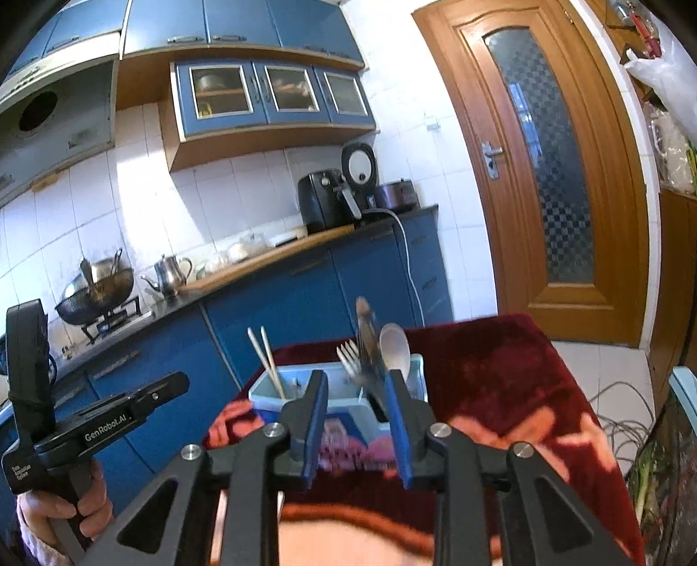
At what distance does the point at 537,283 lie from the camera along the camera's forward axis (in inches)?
45.35

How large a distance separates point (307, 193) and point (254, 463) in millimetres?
1258

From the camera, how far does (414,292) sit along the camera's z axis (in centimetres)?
130.7

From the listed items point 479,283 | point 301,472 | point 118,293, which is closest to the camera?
point 301,472

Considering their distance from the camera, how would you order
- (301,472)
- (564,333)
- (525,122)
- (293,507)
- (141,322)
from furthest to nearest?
(564,333) > (525,122) > (141,322) > (293,507) > (301,472)

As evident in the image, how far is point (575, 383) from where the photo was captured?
0.26 metres

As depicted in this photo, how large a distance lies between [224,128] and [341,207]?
617mm

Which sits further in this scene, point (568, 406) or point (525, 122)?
point (525, 122)

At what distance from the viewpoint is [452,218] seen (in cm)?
139.7

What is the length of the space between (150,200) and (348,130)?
1.05 meters

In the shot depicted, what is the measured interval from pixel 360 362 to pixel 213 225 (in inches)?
44.00

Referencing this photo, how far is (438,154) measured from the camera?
1303mm

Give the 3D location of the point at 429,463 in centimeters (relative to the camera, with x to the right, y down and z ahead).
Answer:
(2.3, 5.1, 6.5)

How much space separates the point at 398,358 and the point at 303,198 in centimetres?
112.3

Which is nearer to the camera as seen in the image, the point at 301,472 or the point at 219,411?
the point at 301,472

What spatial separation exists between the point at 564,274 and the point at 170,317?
1558 millimetres

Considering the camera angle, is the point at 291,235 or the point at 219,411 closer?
the point at 219,411

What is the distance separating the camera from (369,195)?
1.39m

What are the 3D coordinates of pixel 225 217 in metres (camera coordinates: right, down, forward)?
(-0.570, -0.315, 1.185)

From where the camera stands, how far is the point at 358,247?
105.4 cm

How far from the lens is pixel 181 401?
0.59 meters

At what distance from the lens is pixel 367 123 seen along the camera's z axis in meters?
1.40

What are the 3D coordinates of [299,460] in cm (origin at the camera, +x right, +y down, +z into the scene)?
(-1.4, 5.1, 6.8)
